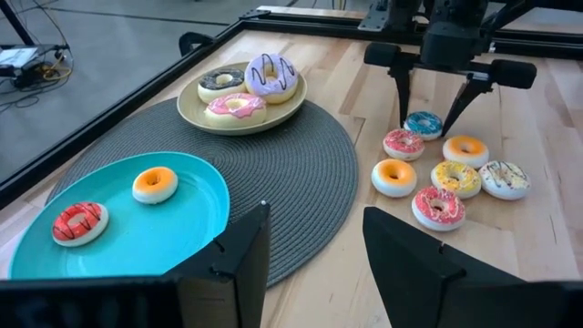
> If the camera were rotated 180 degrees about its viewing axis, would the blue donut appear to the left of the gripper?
yes
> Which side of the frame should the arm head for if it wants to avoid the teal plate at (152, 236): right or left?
right
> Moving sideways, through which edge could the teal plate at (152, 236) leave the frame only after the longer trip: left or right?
right
